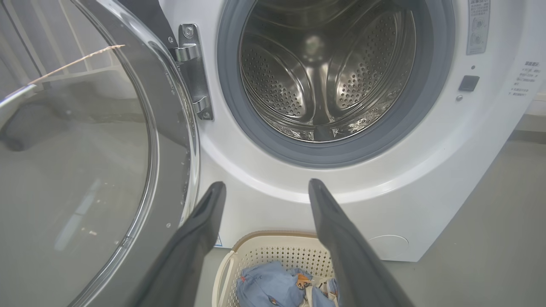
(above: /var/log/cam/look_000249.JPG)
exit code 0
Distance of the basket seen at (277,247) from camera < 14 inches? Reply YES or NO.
NO
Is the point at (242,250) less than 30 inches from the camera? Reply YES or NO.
YES
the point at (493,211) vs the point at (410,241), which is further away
the point at (493,211)
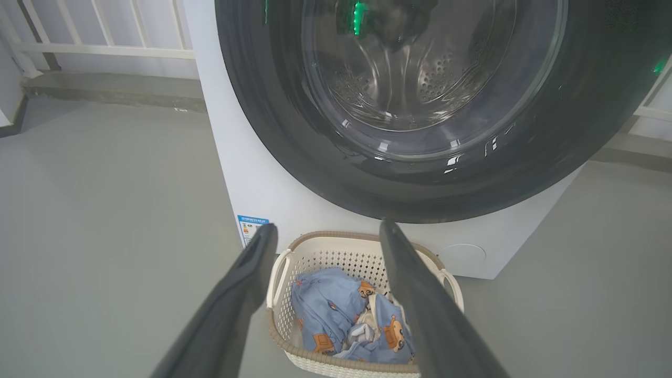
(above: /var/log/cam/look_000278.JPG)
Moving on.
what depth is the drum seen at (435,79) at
~14.9 inches
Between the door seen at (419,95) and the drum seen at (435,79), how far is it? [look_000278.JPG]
~1.2 inches
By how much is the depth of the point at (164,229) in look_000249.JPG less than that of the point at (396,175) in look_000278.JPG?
5.0 inches
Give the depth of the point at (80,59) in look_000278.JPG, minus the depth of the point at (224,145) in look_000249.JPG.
34.9 inches
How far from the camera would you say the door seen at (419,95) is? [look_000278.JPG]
~15.6 inches
